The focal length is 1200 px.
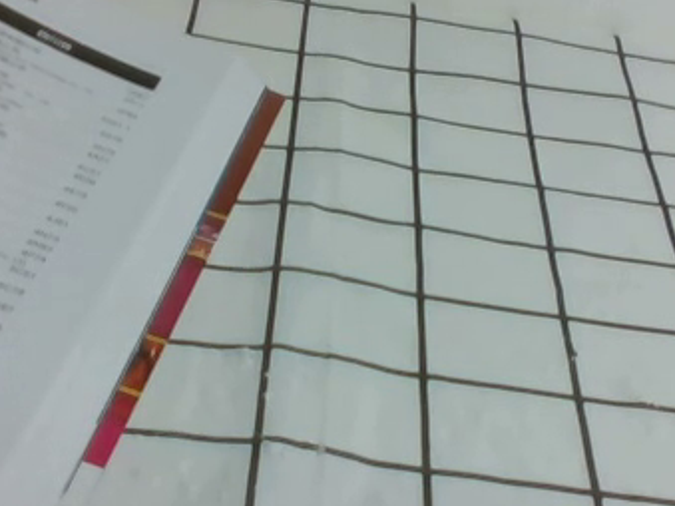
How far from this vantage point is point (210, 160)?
42.9 cm

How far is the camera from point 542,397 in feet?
1.207

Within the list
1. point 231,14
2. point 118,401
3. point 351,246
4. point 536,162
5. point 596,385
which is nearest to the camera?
point 118,401

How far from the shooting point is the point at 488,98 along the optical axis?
51.5cm

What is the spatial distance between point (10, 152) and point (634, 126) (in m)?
0.260

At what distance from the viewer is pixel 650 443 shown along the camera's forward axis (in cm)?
35.9

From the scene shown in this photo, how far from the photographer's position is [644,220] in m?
0.460

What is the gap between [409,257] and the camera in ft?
1.358

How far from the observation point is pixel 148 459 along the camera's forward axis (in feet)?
1.048

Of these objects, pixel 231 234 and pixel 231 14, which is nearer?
pixel 231 234

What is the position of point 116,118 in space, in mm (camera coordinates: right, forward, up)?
(-79, 438, 48)

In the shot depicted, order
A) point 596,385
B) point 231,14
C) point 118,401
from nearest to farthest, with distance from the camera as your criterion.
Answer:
point 118,401 < point 596,385 < point 231,14

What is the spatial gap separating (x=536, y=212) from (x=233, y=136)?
0.378 feet

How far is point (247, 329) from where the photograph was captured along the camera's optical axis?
0.370m

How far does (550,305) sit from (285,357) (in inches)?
3.89

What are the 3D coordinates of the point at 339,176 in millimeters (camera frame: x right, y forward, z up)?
(1, 449, 28)

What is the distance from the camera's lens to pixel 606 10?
22.71 inches

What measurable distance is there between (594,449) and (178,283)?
0.138 metres

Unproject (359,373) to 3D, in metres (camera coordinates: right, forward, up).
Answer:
(0.007, 0.362, -0.036)

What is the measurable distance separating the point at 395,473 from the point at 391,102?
208 mm

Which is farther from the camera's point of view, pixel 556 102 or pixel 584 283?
pixel 556 102

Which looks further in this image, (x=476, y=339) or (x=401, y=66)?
(x=401, y=66)

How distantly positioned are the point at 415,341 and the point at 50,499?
0.426 ft
